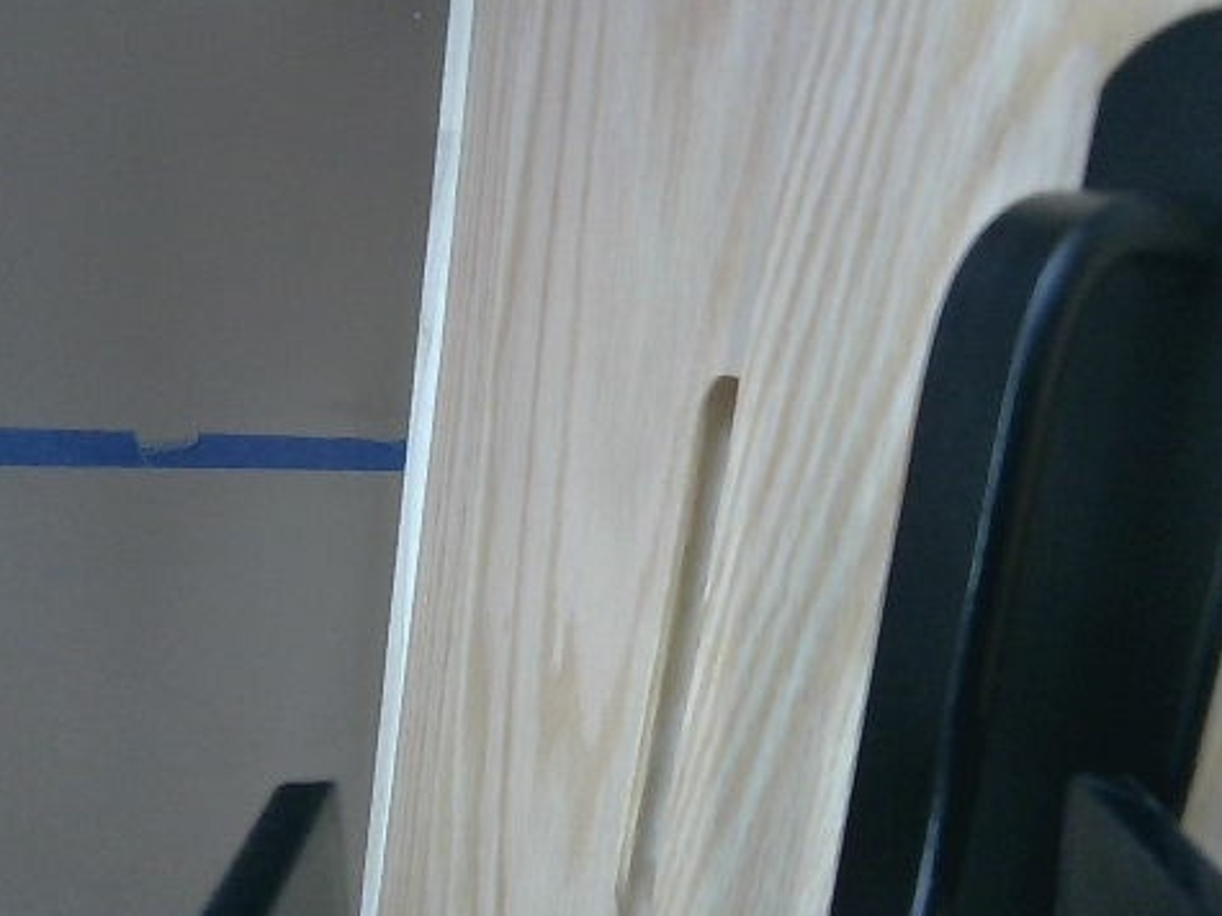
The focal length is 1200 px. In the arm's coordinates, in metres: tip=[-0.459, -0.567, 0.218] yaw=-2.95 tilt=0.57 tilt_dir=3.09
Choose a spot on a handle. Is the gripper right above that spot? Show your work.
Handle: at (1032, 683)
Where the gripper would land: (259, 444)
Error right in the picture ≈ 0.023 m
Error up in the picture ≈ 0.026 m (measured parallel to the ground, though from here the point appears below the landing spot)
Picture right, in the arm's axes = (cos(yaw), sin(yaw)) = (cos(-2.95), sin(-2.95)) = (-0.982, -0.190)
Picture up, in the arm's axes = (-sin(yaw), cos(yaw)) = (0.190, -0.982)
Move = error right × picture right + error up × picture up = 0.023 × (-0.982, -0.190) + 0.026 × (0.190, -0.982) = (-0.018, -0.030) m
New position = tip + move = (-0.459, -0.567) + (-0.018, -0.030) = (-0.477, -0.597) m
Distance to move = √((-0.018)² + (-0.030)²) = 0.035 m
Lined up (within 0.02 m)? 0.035 ≥ 0.02, so no
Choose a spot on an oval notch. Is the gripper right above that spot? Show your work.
Oval notch: at (672, 683)
Where the gripper would land: (259, 444)
Error right in the picture ≈ 0.039 m
Error up in the picture ≈ -0.020 m
Picture right, in the arm's axes = (cos(yaw), sin(yaw)) = (cos(-2.95), sin(-2.95)) = (-0.982, -0.190)
Picture up, in the arm's axes = (-sin(yaw), cos(yaw)) = (0.190, -0.982)
Move = error right × picture right + error up × picture up = 0.039 × (-0.982, -0.190) + (-0.020) × (0.190, -0.982) = (-0.042, 0.012) m
New position = tip + move = (-0.459, -0.567) + (-0.042, 0.012) = (-0.501, -0.555) m
Distance to move = √((-0.042)² + 0.012²) = 0.044 m
Lined up (within 0.02 m)? 0.044 ≥ 0.02, so no
